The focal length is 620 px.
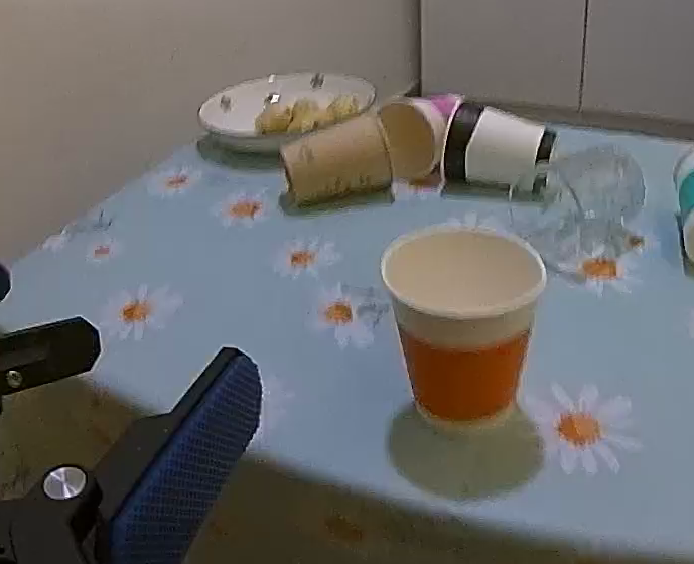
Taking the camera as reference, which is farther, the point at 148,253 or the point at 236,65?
the point at 236,65

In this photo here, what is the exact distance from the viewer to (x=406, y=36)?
176.4 cm

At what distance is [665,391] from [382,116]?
1.118 feet

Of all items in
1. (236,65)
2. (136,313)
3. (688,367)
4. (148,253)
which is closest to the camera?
(688,367)

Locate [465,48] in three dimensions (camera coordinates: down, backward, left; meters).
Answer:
(-0.701, -1.747, -0.344)

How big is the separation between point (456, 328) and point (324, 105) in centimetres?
51.9

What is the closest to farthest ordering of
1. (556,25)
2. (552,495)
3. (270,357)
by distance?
(552,495)
(270,357)
(556,25)

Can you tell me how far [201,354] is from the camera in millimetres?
392

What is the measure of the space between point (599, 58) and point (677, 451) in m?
1.579

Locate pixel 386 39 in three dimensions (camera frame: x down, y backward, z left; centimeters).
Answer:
(-67.8, -165.2, -9.4)

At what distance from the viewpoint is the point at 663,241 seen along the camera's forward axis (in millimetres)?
438

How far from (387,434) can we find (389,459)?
1.7 cm

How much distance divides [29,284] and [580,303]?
0.431 metres

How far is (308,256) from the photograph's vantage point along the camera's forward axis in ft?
1.565

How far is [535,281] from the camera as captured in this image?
273 mm

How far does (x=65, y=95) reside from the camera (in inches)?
31.16

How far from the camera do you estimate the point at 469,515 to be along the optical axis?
275 millimetres

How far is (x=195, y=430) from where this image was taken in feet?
0.322

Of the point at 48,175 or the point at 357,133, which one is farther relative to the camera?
the point at 48,175

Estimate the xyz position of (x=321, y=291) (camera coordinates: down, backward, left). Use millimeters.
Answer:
(7, -438, 18)

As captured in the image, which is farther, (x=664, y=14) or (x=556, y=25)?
(x=556, y=25)

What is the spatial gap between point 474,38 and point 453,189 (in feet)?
4.477

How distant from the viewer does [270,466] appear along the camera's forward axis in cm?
31.8
